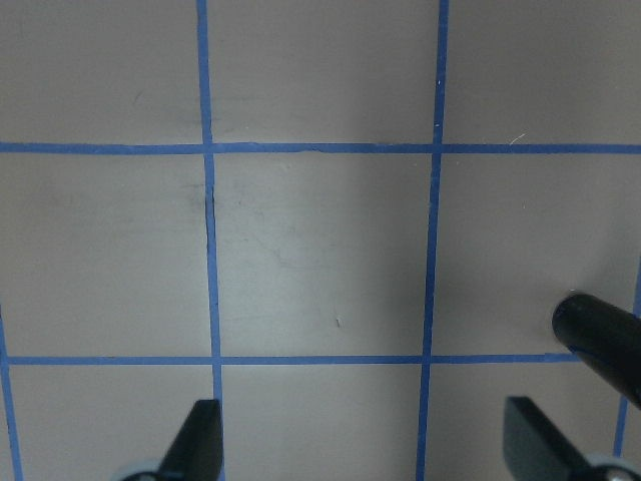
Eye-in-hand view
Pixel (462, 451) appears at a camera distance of 0.559 meters.
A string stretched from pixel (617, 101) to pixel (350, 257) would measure 0.326 meters.
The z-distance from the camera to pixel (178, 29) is 0.463 meters.
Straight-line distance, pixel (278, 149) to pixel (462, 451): 0.417 meters.
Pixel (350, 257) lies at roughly 0.511 meters from the camera.
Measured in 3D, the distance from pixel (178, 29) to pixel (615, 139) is 0.469 meters.
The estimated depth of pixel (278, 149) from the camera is 0.487 meters.
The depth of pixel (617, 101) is 0.486 meters.
